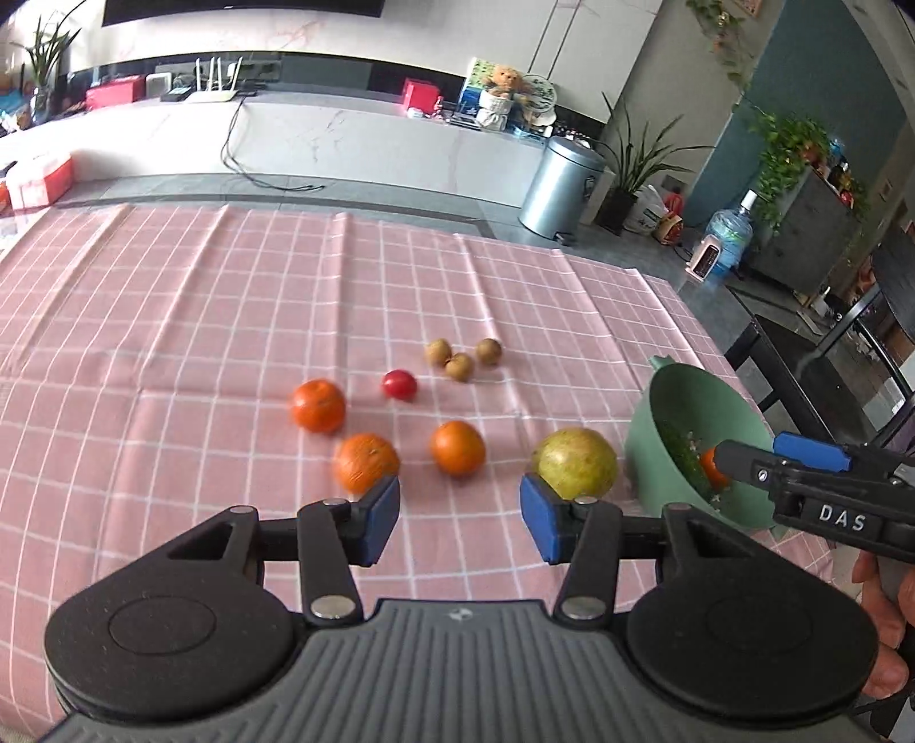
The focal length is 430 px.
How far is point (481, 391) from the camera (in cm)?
41.6
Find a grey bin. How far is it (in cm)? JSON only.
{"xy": [570, 168], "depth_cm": 147.3}
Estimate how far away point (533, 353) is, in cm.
48.0
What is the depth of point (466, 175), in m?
1.668
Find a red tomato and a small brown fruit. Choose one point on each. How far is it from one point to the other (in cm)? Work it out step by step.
Red tomato: pixel (398, 383), depth ≈ 36.6 cm
Small brown fruit: pixel (458, 367), depth ≈ 40.2 cm
Difference in the image plane ≈ 5.4 cm
Depth difference = 40.2 - 36.6 = 3.6 cm
Straight-line distance = √(difference in the image plane² + depth difference²) = √(5.4² + 3.6²) = 6.5 cm
